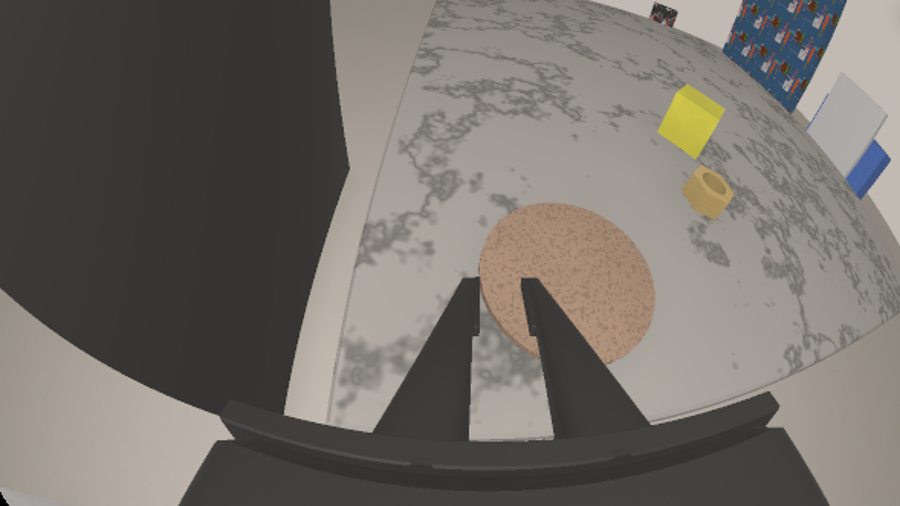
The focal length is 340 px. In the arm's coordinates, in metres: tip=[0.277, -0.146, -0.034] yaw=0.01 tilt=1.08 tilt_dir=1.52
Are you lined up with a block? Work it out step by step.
Block: at (691, 120)
Where the gripper would land if lowered vertically: (494, 297)
Gap right in the image ~ 0.160 m
Gap up in the image ~ 0.143 m
Image right, in the arm's axes = (cos(yaw), sin(yaw)) = (cos(0.01), sin(0.01)) = (1.000, 0.010)
Image up, in the arm's axes = (-sin(yaw), cos(yaw)) = (-0.010, 1.000)
Move = gap right * image right + gap up * image up = 0.160 * (1.000, 0.010) + 0.143 * (-0.010, 1.000) = (0.159, 0.145) m
Target = tip + move = (0.277, -0.146) + (0.159, 0.145) = (0.436, -0.001) m
Length of the move = sqrt(0.159**2 + 0.145**2) = 0.215 m
Lined up (within 0.02 m)? 0.215 >= 0.02, so no
